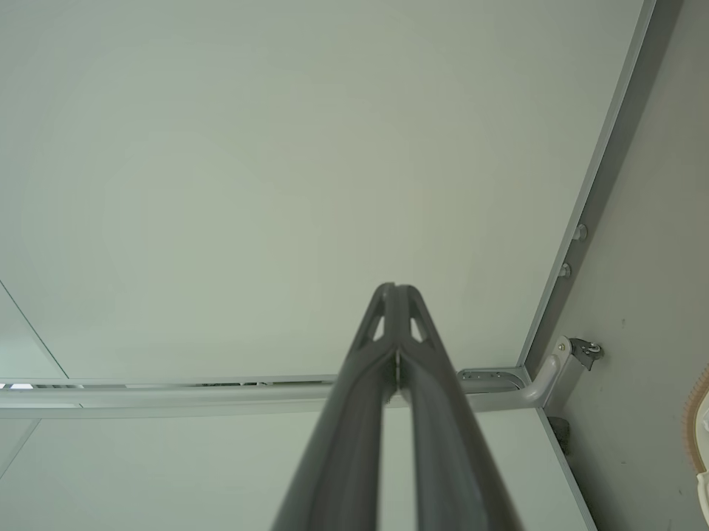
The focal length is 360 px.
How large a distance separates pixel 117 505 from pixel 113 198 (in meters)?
0.508

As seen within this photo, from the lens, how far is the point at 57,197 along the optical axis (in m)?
0.600

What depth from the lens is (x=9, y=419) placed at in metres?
0.734

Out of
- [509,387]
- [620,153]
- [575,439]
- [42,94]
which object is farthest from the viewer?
[509,387]

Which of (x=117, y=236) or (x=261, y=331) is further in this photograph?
(x=261, y=331)

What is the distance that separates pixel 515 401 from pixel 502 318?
18.0cm

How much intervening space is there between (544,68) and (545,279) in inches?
16.07

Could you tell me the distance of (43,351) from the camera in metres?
0.776

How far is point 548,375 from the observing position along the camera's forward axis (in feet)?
2.325

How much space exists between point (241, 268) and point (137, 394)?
369mm

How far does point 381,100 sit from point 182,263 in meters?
0.456

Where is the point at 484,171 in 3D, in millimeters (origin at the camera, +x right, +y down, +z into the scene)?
(221, -160, 594)

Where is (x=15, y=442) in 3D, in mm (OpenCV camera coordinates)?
(-637, 333, 691)

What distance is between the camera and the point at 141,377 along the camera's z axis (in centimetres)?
84.3

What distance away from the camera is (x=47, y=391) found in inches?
30.93

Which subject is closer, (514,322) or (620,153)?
(620,153)

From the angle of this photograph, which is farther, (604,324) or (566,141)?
(604,324)

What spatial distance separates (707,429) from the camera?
0.315 meters

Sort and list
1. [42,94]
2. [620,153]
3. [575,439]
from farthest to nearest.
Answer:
[575,439] → [620,153] → [42,94]

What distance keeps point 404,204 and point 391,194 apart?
3.1 cm

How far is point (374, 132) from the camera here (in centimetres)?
56.7

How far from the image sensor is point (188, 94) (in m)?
0.533

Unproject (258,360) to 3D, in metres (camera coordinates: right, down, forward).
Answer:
(-0.215, 0.215, 0.830)
